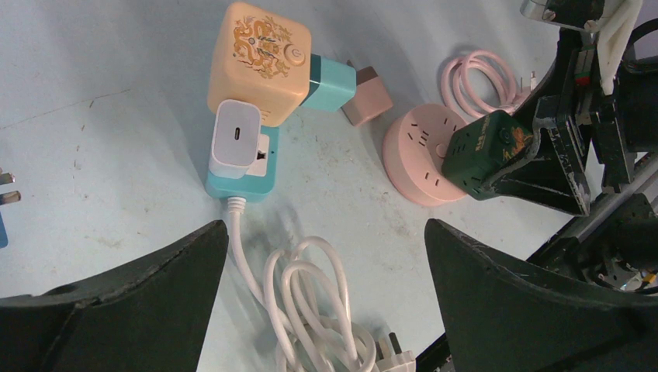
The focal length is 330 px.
### With a dark bar growing down from the image's top, would the white charger stay uncovered longer than the teal block at 332,91? Answer in JSON.
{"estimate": "yes"}

### From the camera's angle, does the white charger head right if it's pushed away from the teal block at 332,91? Answer in JSON.
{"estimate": "no"}

### If the teal block at 332,91 is struck on the side facing toward the white charger, which way does it get knocked from the camera's view, left or right? Answer in JSON.
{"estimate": "right"}

### Printing this photo line by line beginning at the top, would the white charger start printing later than the teal block at 332,91? Answer in JSON.
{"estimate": "yes"}

